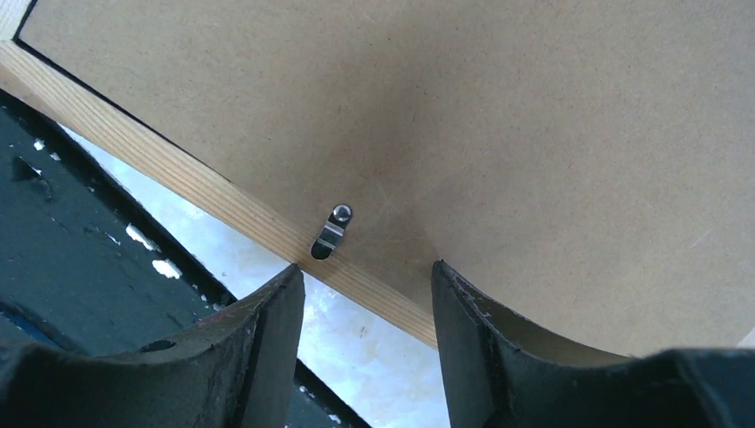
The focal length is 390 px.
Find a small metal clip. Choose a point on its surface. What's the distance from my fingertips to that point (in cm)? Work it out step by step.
Where the fingertips would meet: at (367, 269), depth: about 14.9 cm
Small metal clip: at (331, 234), depth: about 14.6 cm
Forward = object depth - fingertip depth = 14.6 - 14.9 = -0.3 cm
Right of the fingertips: about -1.4 cm
Down from the fingertips: about -1.4 cm
Distance = sqrt(forward^2 + right^2 + down^2) = sqrt((-0.3)^2 + (-1.4)^2 + (-1.4)^2) = 2.0 cm
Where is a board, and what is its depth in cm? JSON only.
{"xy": [525, 131], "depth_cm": 14.7}
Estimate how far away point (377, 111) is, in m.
0.140
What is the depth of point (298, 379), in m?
0.182
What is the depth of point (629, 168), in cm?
15.6
